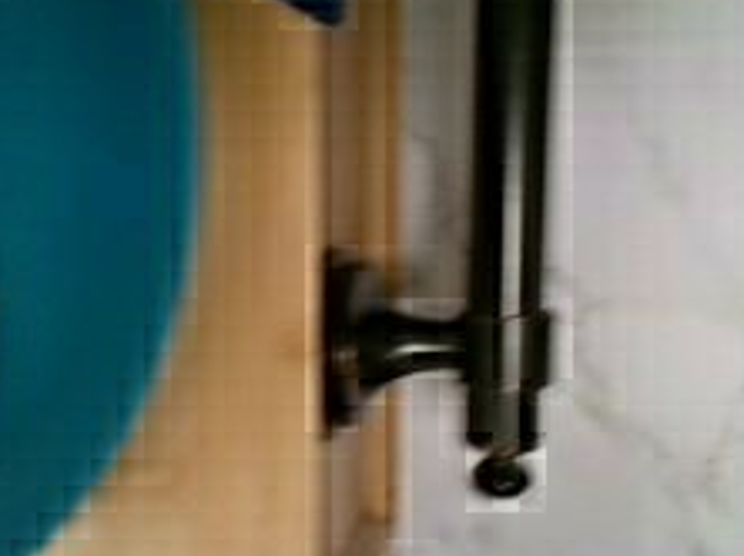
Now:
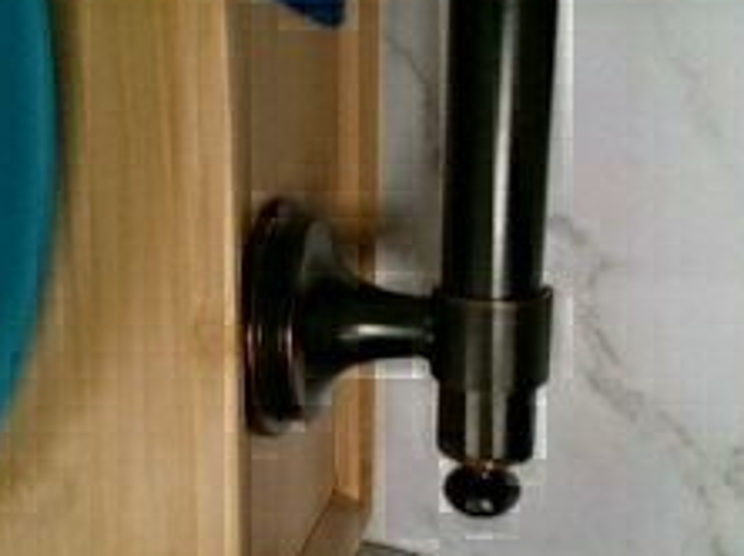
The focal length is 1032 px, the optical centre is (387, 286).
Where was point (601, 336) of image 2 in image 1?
[590, 366]
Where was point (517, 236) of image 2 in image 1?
[528, 260]
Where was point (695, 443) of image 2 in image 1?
[672, 456]
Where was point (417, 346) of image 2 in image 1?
[450, 358]
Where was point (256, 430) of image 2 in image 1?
[320, 429]
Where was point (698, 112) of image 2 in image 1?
[660, 176]
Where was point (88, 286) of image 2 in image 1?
[200, 306]
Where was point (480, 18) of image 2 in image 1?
[491, 99]
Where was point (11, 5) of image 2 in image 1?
[164, 92]
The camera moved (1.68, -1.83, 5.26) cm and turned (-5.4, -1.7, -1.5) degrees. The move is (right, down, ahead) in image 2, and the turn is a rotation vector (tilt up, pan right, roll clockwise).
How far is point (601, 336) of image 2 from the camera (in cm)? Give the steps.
In image 1: (590, 366)
Lens distortion: small
With the camera's turn undone = (590, 366) rotated by (5.4, 1.7, 1.5) degrees = (620, 274)
Shift in y = 274 - 336 = -62 px
Pixels from centre = 274 - 286 = -12 px
Depth = (focal length * move down - pixels from centre * move ahead) / shift = (1032 * (-1.83) - (-12) * 5.26) / (-62) = (-1888.56 - (-63.12)) / (-62) = -1825.44 / (-62) = 29.4 cm
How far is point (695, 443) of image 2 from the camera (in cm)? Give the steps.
In image 1: (672, 456)
Lens distortion: small
With the camera's turn undone = (672, 456) rotated by (5.4, 1.7, 1.5) degrees = (699, 366)
Shift in y = 366 - 443 = -77 px
Pixels from centre = 366 - 286 = 80 px
Depth = (focal length * move down - pixels from centre * move ahead) / shift = (1032 * (-1.83) - 80 * 5.26) / (-77) = (-1888.56 - 420.8) / (-77) = -2309.36 / (-77) = 30.0 cm
